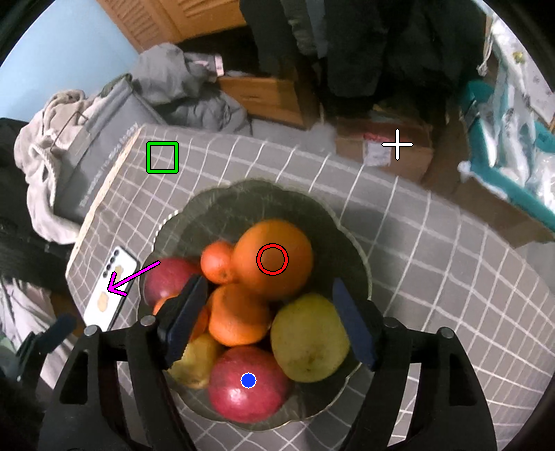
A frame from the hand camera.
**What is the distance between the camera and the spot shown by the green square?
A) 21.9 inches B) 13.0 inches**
B) 13.0 inches

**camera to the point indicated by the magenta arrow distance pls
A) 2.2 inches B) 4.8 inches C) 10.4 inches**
C) 10.4 inches

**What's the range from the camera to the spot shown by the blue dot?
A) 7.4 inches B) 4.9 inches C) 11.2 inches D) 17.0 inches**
B) 4.9 inches

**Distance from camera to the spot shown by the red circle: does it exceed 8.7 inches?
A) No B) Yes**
A) No

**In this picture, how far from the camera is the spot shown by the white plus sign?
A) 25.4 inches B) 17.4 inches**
B) 17.4 inches

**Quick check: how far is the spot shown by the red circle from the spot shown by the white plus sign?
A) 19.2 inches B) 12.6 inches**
A) 19.2 inches

